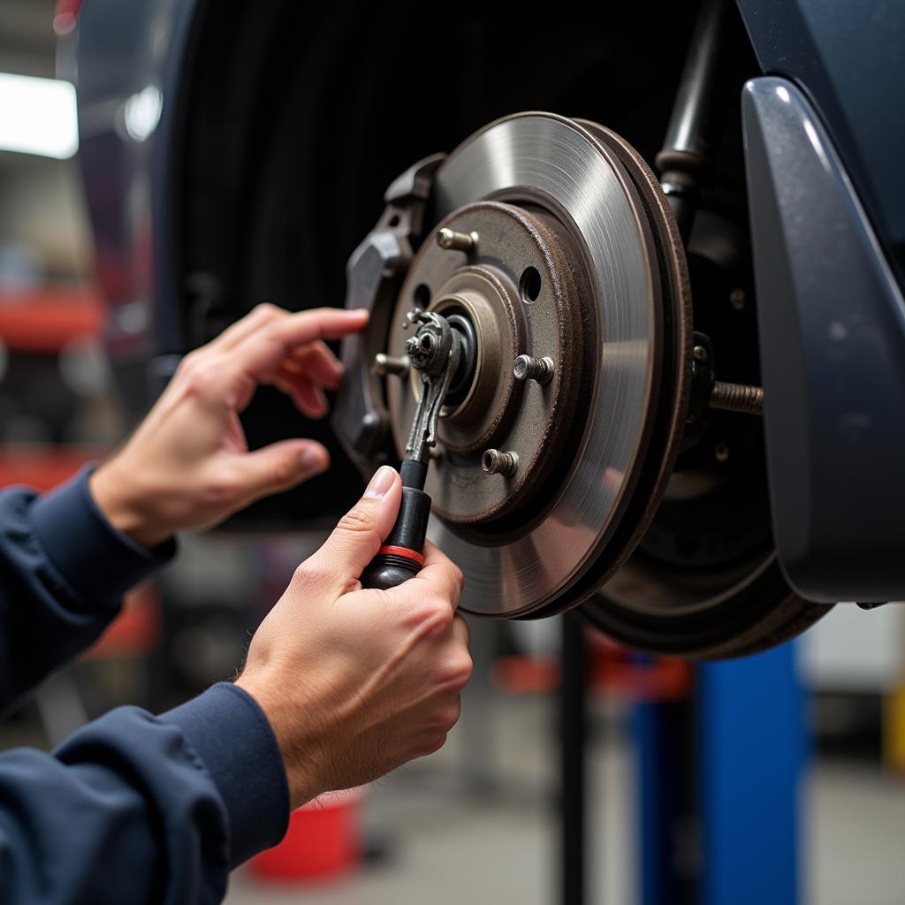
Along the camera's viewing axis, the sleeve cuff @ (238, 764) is 75 cm out.
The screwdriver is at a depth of 84 cm.
